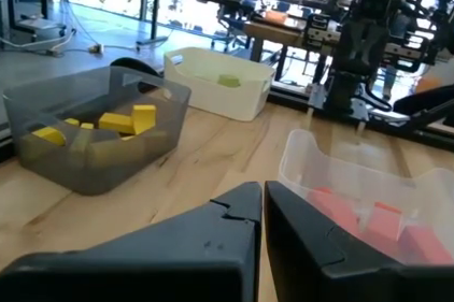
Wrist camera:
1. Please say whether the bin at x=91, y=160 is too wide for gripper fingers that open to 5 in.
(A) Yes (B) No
A
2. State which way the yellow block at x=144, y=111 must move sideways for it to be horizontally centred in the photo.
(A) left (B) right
B
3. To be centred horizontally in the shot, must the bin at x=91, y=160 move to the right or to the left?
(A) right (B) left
A
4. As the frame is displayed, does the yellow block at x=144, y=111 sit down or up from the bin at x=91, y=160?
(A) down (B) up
B
